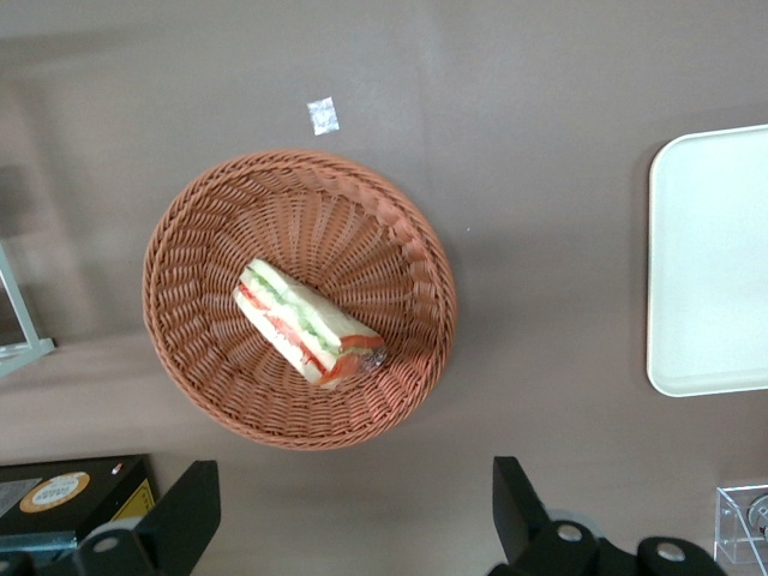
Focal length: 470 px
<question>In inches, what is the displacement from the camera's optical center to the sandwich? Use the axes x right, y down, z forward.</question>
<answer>(-2.2, 1.6, 15.8)</answer>
